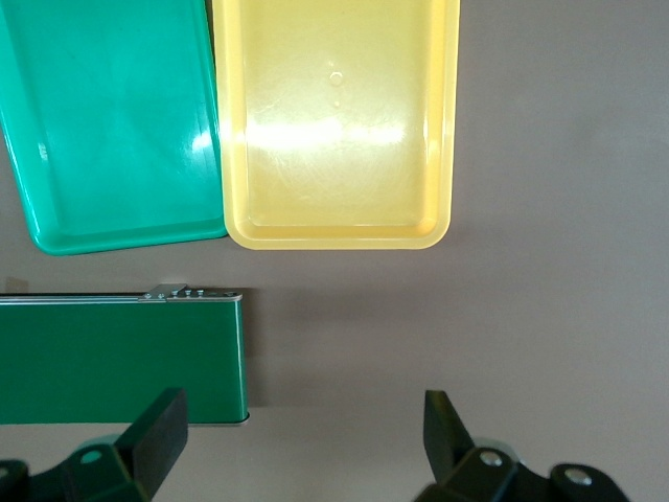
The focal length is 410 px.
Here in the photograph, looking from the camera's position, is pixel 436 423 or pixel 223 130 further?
pixel 223 130

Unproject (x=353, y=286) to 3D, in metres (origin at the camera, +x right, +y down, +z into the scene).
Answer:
(0.021, 0.042, 0.517)

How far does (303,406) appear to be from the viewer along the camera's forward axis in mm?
549

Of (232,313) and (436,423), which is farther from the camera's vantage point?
(232,313)

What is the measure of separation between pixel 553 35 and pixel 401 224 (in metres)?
0.276

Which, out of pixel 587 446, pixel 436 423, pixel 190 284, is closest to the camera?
pixel 436 423

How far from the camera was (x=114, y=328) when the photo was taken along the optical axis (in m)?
0.457

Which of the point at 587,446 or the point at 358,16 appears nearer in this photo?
the point at 358,16

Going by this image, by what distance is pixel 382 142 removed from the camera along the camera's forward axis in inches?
18.97

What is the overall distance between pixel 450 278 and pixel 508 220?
10.2 centimetres

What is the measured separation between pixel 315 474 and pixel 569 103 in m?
0.586

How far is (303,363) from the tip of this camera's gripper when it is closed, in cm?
38.5

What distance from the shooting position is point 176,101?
1.555 ft

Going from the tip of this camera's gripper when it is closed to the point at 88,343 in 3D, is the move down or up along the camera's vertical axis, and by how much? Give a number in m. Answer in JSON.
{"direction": "down", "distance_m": 0.045}

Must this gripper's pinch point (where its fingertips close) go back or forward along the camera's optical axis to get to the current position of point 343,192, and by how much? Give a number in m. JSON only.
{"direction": "forward", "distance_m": 0.330}

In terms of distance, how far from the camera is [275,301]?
52.1 centimetres

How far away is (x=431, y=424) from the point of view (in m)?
0.138

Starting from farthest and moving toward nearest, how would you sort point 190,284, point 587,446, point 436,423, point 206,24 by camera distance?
point 587,446 > point 190,284 > point 206,24 > point 436,423

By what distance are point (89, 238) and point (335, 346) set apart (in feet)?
1.104

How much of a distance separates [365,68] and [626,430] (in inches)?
23.43

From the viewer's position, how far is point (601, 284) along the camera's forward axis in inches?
20.28

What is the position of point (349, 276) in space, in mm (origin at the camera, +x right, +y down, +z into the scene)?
(16, 30, 514)

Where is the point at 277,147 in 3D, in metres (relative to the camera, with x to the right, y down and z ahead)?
(-0.071, -0.125, 0.484)

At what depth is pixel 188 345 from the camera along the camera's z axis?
1.514 ft

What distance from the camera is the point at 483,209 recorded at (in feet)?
1.631

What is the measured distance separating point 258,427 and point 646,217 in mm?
573

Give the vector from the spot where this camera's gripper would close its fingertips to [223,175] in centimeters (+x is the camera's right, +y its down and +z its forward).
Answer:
(-12.1, -14.9, 30.3)
